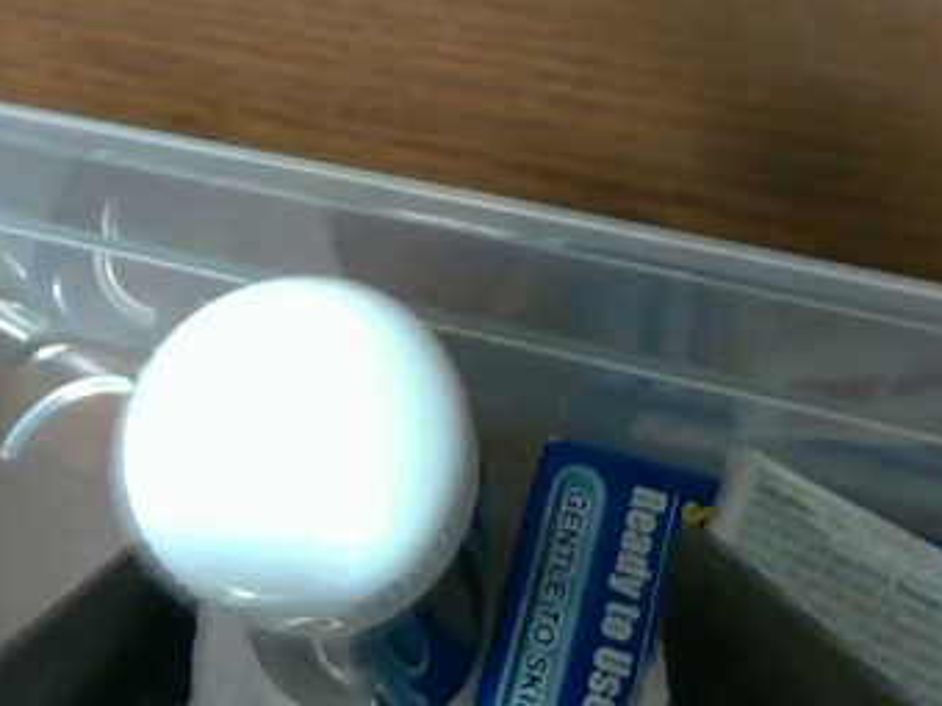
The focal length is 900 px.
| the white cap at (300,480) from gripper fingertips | 4 centimeters |
